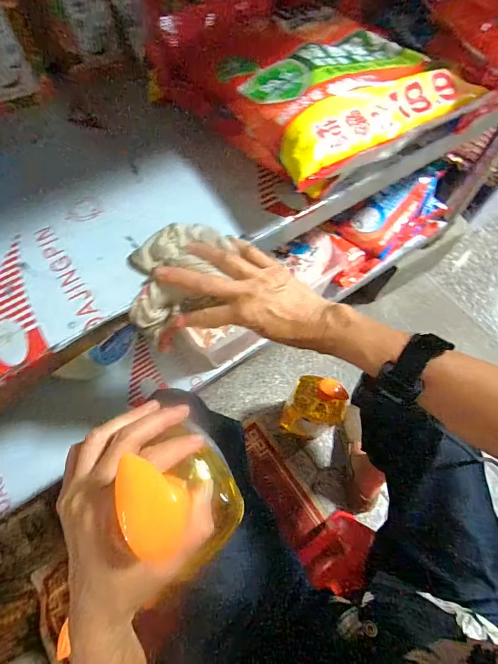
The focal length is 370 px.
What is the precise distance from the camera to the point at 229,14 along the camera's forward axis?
1.546 feet

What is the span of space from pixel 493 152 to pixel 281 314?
2.004ft

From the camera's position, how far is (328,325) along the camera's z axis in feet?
1.128

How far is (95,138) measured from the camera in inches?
22.07

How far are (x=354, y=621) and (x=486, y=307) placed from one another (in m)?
0.967

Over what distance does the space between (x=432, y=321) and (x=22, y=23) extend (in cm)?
105.0

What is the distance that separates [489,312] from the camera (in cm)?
104.8

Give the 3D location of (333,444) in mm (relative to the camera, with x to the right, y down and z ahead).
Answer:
(198, 262, 875)

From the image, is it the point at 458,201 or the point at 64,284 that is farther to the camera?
the point at 458,201

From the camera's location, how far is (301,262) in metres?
0.603

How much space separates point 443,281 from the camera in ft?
3.564

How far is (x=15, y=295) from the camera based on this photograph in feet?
1.231

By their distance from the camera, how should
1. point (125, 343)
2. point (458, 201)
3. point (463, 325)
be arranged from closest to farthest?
point (125, 343)
point (458, 201)
point (463, 325)

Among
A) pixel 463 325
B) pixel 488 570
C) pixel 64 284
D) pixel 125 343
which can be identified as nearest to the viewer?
pixel 64 284

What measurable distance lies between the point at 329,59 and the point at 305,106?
0.274ft

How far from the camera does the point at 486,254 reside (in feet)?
3.639

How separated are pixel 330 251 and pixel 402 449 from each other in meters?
0.326

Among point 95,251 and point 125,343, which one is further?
point 125,343

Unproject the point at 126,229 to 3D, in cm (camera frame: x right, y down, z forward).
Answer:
(-14.0, -11.8, 41.9)

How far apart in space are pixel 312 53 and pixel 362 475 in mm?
766

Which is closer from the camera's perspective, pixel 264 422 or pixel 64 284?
pixel 64 284

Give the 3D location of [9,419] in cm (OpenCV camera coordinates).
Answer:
(-40.4, 14.7, 62.7)

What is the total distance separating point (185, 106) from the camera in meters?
0.504
